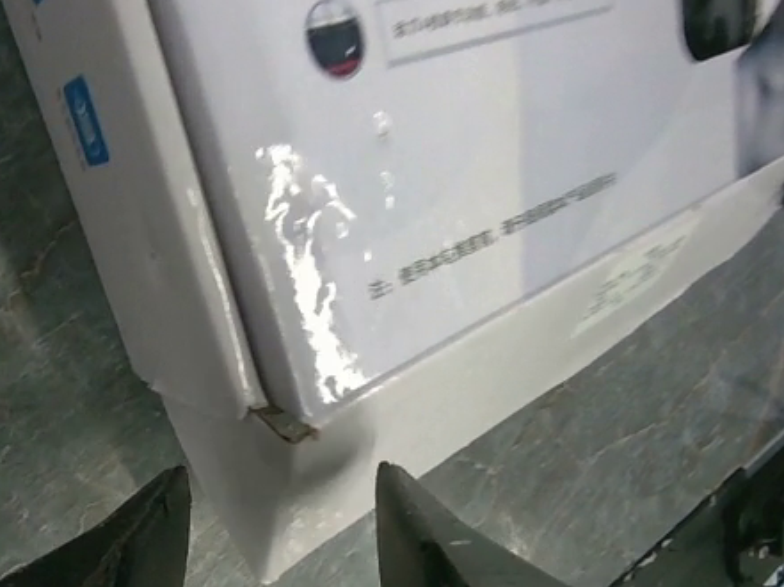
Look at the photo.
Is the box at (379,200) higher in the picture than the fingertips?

yes

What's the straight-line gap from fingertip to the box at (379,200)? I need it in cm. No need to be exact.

6

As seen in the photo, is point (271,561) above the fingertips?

no

